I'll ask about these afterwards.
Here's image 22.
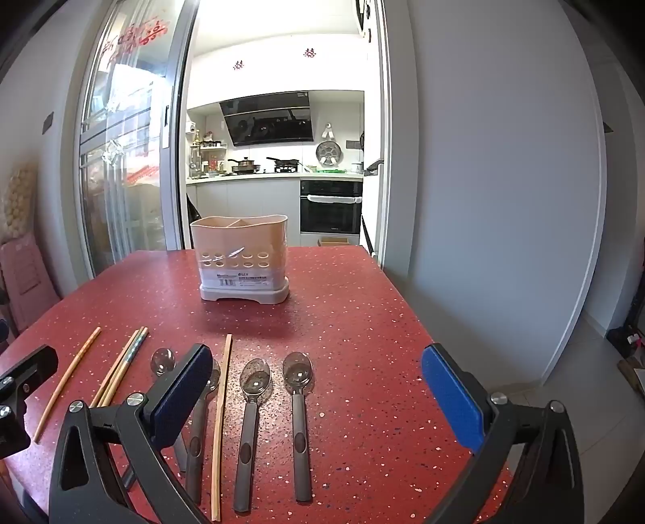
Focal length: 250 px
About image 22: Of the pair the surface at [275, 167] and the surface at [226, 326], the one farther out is the surface at [275, 167].
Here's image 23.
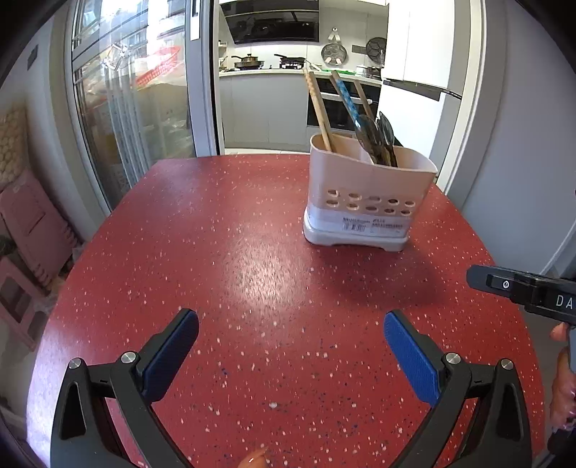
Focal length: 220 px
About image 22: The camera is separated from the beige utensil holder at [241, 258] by 36 centimetres.
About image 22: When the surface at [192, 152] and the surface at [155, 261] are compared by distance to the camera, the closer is the surface at [155, 261].
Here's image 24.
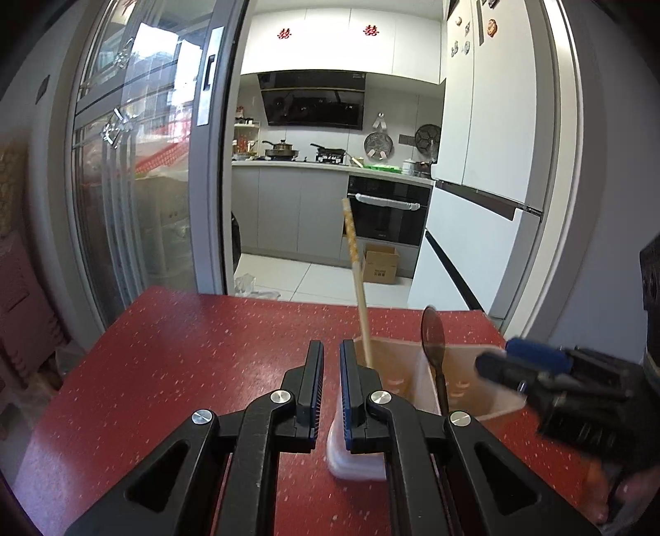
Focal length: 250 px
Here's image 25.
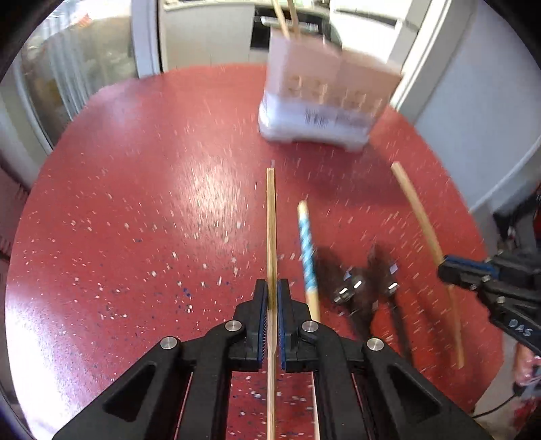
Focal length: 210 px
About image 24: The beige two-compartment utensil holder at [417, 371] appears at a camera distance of 20 centimetres.
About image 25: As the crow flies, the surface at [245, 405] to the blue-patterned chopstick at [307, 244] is 12 centimetres.
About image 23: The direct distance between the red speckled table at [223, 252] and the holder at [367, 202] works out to 19 centimetres.
